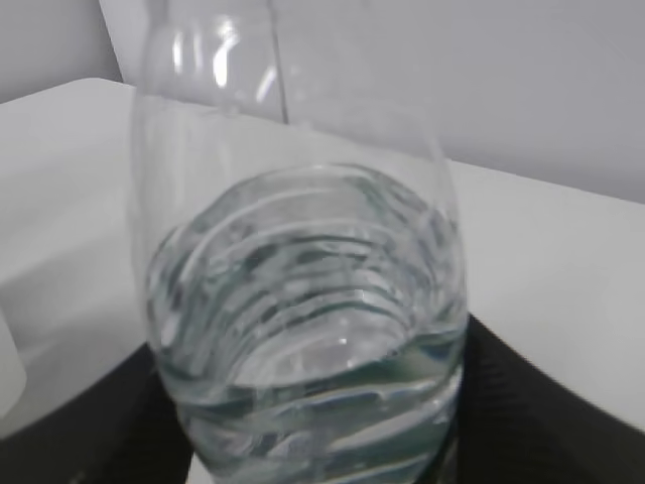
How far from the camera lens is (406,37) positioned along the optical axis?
1.252ft

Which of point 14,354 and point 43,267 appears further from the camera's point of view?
point 43,267

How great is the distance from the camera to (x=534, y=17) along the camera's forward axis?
0.32 metres

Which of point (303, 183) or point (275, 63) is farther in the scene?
point (275, 63)

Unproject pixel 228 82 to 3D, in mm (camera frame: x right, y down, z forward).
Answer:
(-97, -143, 500)

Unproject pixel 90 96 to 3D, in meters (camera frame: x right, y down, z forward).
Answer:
(-0.307, -0.167, 0.652)

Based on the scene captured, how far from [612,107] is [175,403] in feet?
1.06

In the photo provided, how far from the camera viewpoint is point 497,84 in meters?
0.36

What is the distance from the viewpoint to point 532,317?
0.811 feet

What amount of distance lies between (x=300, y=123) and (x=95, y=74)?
445mm

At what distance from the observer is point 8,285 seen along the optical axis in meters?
0.32

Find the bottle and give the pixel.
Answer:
(303,334)

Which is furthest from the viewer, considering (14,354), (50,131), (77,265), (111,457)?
(50,131)

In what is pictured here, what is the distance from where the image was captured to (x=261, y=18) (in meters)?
0.45

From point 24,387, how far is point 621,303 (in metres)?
0.30

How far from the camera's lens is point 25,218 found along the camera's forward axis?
388 mm

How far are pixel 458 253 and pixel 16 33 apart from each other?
0.66 m

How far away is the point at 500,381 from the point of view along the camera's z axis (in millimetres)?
82
